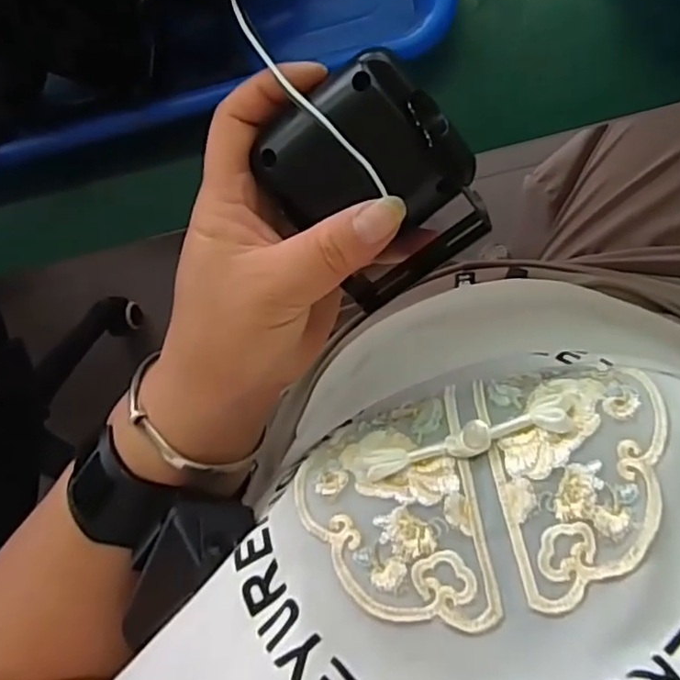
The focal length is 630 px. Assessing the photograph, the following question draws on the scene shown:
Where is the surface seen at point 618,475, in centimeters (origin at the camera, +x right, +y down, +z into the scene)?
(9.0, 4.0, 21.0)

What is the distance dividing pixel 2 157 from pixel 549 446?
28.1 cm

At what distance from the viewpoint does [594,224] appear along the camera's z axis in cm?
50.3

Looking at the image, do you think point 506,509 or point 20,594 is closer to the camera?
point 506,509

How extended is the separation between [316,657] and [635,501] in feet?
0.346

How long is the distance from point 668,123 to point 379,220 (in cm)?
38.5

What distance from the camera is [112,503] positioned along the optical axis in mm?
276

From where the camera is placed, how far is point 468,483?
0.768ft

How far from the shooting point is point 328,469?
0.252 m

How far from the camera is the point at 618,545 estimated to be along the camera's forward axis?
0.666ft

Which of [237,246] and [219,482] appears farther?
[219,482]

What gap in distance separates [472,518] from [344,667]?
5.8 centimetres

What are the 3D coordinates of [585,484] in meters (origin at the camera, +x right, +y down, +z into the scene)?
(0.081, 0.043, 0.215)

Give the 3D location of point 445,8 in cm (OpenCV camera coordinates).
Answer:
(4.8, -15.1, 25.6)

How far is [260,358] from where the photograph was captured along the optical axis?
238 millimetres

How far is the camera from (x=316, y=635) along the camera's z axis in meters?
0.209

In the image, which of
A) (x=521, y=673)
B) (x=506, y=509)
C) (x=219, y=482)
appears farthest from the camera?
(x=219, y=482)

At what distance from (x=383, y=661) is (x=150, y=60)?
24.8cm

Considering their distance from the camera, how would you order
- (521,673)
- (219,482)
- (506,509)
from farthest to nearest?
1. (219,482)
2. (506,509)
3. (521,673)

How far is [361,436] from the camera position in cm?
26.3

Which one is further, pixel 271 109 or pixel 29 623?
pixel 29 623

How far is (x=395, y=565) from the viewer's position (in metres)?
0.220

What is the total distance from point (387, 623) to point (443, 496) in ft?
0.139
